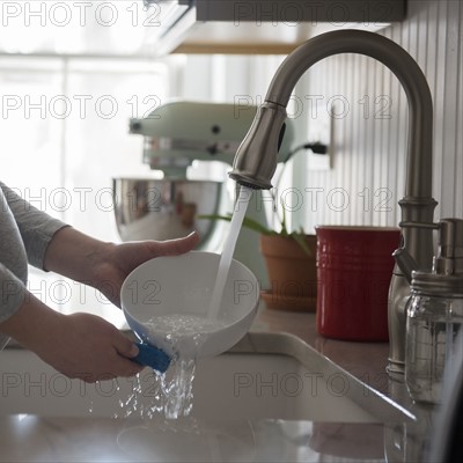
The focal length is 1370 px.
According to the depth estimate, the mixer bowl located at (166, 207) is 2.77 metres from the camera.
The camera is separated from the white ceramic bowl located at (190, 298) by 1.75 metres.
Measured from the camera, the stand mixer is 2.75 metres away.
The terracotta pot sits 2.23 metres from the camera.
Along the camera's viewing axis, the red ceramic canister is 1.93 metres out.
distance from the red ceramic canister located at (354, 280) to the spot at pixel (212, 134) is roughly 0.87 metres
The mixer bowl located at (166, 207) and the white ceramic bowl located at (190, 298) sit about 1.02 metres from each other.
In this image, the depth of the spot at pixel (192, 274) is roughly 1.76 metres.
